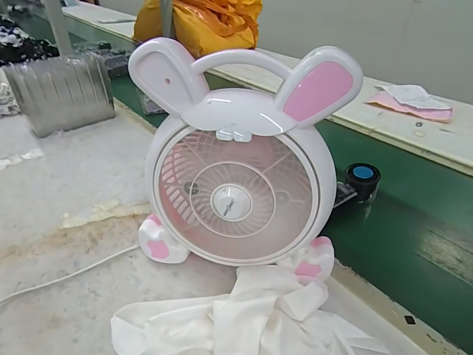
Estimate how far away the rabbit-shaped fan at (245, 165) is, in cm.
35.1
